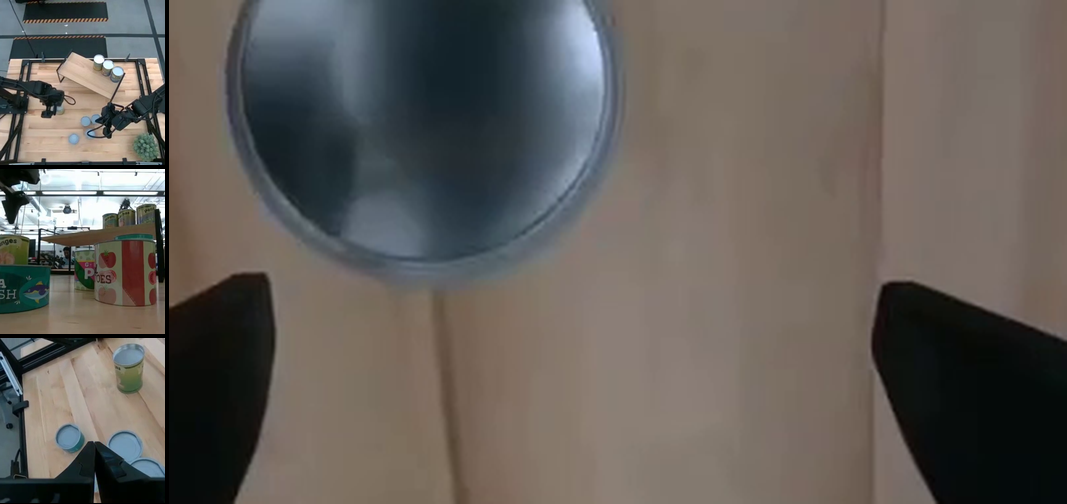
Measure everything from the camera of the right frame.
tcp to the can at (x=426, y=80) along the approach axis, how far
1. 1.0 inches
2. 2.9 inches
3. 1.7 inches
3. 1.7 inches
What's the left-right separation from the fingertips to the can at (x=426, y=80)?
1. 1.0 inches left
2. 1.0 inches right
1. 1.0 inches left
